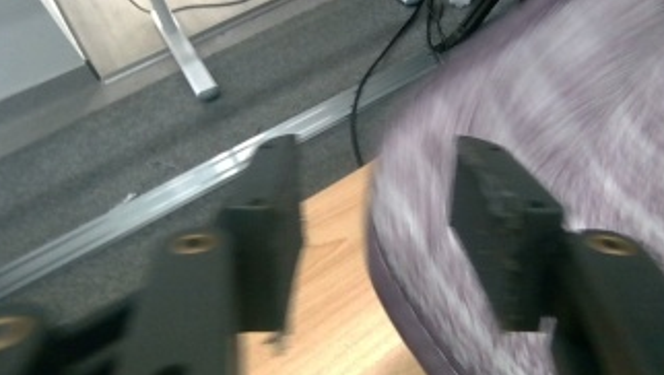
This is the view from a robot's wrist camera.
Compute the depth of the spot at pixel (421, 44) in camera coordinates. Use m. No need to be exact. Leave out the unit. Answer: 1.4
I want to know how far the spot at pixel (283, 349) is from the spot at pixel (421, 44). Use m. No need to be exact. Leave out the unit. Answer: 1.3
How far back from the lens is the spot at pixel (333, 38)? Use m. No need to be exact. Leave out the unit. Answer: 1.5
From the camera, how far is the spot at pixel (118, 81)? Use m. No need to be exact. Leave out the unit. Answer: 1.4
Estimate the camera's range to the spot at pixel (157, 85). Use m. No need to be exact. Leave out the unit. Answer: 1.4
